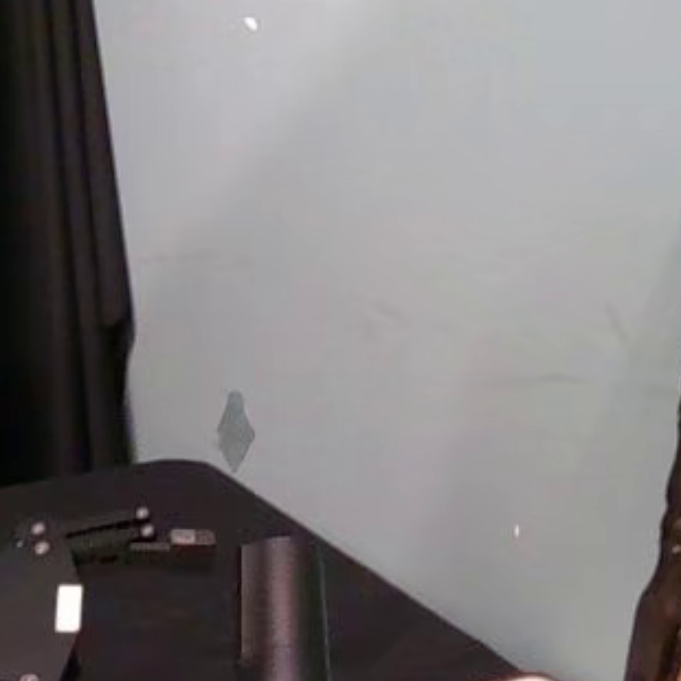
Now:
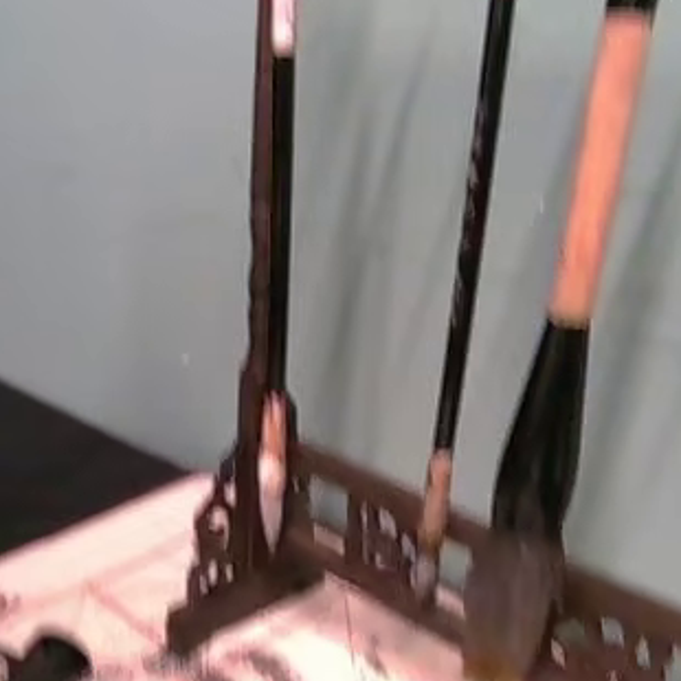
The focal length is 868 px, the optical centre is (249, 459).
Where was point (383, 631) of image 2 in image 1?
out of view
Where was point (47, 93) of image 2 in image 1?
[376, 223]
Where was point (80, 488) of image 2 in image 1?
[380, 673]
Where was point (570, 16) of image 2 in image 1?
out of view
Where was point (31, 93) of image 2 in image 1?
[359, 223]
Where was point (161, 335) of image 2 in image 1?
[488, 499]
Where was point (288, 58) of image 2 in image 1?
out of view
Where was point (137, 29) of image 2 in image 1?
[494, 156]
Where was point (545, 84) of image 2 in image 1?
out of view
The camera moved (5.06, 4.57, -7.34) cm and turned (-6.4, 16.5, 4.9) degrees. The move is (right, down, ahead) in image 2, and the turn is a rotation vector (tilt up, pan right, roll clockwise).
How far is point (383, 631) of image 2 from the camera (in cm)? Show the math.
Same point in image 1: out of view, so can't triangulate
Depth by eye ≈ 44.1 cm
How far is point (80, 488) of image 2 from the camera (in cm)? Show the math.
Same point in image 1: (380, 673)
Lens distortion: small
Without the rotation = (380, 673) rotated by (6.4, -16.5, -4.9) degrees = (142, 570)
Shift in y = 570 − 488 = 82 px
Pixels from centre = 570 − 459 = 111 px
Depth = (focal length × move down − pixels from centre × move ahead) ÷ shift = (868 × 4.57 − 111 × (-7.34)) ÷ 82 = (3966.76 − (-814.74)) ÷ 82 = 4781.5 ÷ 82 = 58.3 cm
